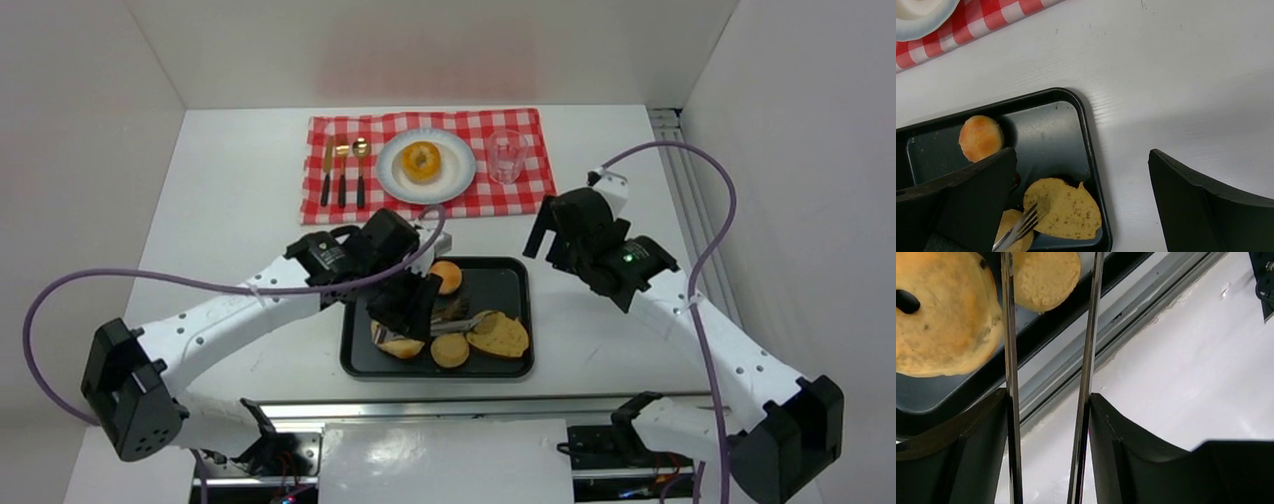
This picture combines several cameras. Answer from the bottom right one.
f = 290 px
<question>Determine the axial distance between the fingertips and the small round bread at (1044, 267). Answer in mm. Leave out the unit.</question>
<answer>114</answer>
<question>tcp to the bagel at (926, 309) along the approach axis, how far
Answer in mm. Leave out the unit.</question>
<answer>75</answer>
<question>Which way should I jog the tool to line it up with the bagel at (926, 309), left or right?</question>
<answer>left</answer>
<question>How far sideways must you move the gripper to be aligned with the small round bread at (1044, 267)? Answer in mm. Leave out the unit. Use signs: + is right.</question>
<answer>-6</answer>
